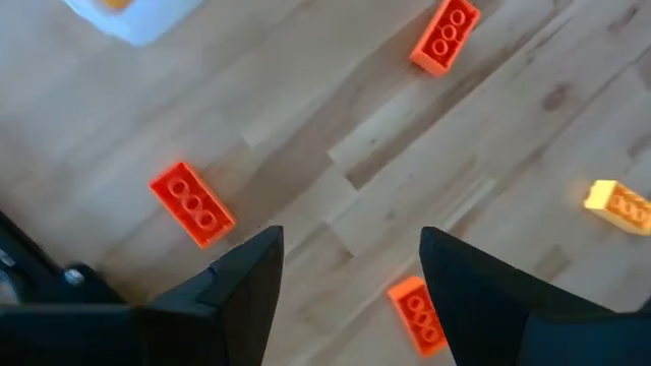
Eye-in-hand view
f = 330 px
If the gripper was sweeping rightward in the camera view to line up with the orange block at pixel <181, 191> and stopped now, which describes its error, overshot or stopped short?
Overshot.
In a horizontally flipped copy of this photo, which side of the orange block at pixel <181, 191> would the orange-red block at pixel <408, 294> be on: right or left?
Left.
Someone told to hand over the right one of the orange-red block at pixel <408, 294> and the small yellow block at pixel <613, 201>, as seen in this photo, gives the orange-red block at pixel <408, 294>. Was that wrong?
Yes.
